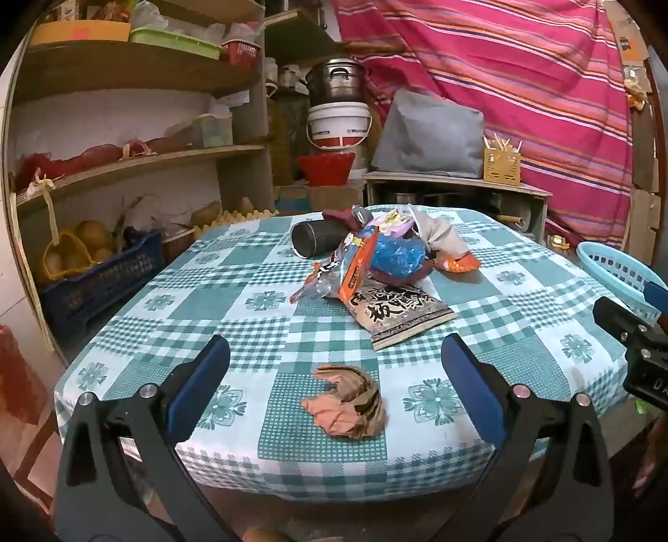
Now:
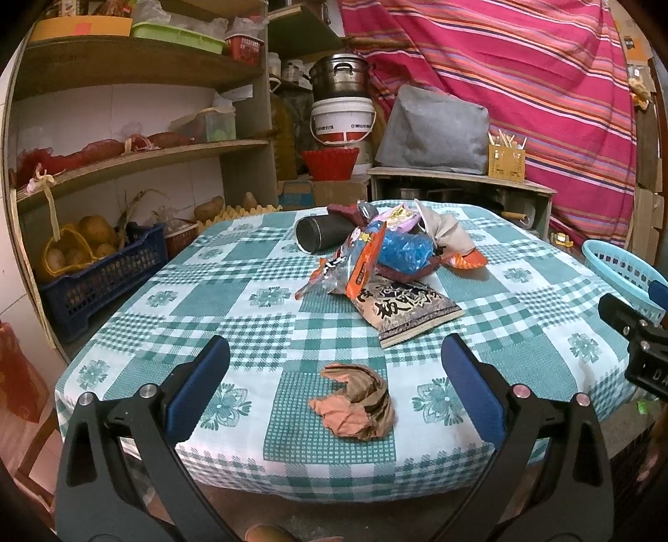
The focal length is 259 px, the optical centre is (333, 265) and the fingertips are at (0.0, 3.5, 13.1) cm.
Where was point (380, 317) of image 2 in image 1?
[373, 320]
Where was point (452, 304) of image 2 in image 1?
[444, 307]
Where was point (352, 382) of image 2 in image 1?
[342, 383]
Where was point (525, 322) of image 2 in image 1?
[517, 324]
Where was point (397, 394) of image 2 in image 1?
[388, 395]
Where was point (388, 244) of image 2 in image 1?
[381, 248]
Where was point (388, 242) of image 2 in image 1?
[381, 246]
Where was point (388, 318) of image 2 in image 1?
[380, 321]
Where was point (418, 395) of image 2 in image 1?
[409, 395]
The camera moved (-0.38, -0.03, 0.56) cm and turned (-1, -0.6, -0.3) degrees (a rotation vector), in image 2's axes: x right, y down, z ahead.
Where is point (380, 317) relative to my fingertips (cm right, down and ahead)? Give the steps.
Same point in image 1: (373, 320)
Lens distortion: small
With the camera's turn undone = (373, 320) rotated by (1, 0.6, 0.3) degrees = (375, 316)
Disparity in x = 375 - 380 = -5 px, too small to triangulate
Depth by eye ≈ 21.8 cm
Right of the camera = (x - centre x) · depth / focal length = (380 - 333) · 21.8 / 259 = 4.0 cm
Down from the camera = (y - centre y) · depth / focal length = (317 - 265) · 21.8 / 259 = 4.4 cm
From the fingertips = (right, down, depth) - fingertips = (4.0, 4.4, 21.8) - (0.0, 3.5, 13.1) = (4.0, 0.9, 8.7) cm
Between the fingers? no
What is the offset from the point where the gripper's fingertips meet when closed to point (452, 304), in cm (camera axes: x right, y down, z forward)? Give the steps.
Same point in image 1: (444, 307)
Lens distortion: small
With the camera's turn undone = (444, 307) rotated by (1, 0.6, 0.3) degrees = (447, 303)
Disparity in x = 447 - 452 = -5 px, too small to triangulate
Depth by eye ≈ 23.5 cm
Right of the camera ≈ 11.8 cm
Down from the camera ≈ 3.9 cm
From the fingertips = (right, down, depth) - fingertips = (11.8, 3.9, 23.5) - (0.0, 3.5, 13.1) = (11.8, 0.4, 10.4) cm
Between the fingers? no
